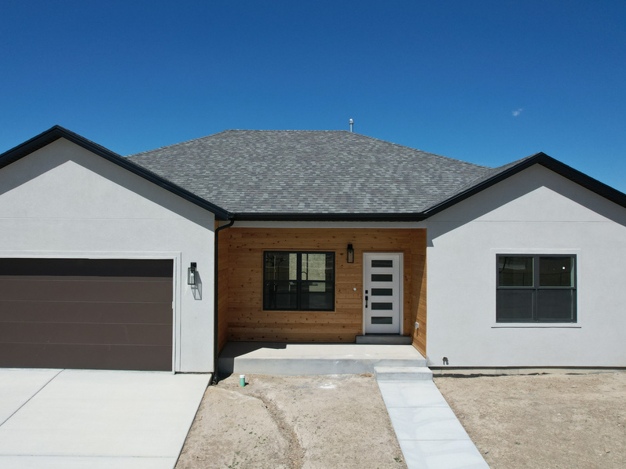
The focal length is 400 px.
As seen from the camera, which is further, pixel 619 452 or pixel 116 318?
pixel 116 318

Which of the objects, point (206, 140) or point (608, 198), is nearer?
point (608, 198)

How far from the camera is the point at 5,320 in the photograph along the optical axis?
793 cm

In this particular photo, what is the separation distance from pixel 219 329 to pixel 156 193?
3.32 metres

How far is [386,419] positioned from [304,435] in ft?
4.80

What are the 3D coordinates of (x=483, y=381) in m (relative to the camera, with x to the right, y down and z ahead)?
(3.44, 2.98, 8.44)

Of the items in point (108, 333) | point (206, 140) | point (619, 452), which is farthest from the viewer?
point (206, 140)

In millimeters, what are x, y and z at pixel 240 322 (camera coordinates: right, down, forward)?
(-1799, 2182, 9849)

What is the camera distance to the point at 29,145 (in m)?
7.59

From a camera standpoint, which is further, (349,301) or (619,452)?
(349,301)

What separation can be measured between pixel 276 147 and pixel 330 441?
357 inches

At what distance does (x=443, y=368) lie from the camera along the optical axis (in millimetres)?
8721

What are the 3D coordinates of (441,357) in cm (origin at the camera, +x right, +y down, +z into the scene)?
(268, 258, 869)

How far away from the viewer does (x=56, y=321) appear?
798 centimetres

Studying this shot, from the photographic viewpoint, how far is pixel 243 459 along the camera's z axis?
5558mm

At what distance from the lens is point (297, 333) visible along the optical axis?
9.88 metres

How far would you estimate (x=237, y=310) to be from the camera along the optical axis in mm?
9860

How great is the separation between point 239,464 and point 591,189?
8.66 meters

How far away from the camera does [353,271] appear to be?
996 cm

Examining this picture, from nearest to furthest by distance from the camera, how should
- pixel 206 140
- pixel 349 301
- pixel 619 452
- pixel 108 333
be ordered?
pixel 619 452 → pixel 108 333 → pixel 349 301 → pixel 206 140

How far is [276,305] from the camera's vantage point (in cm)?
989

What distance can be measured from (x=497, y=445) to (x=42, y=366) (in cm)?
847

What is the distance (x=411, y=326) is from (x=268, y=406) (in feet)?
14.1
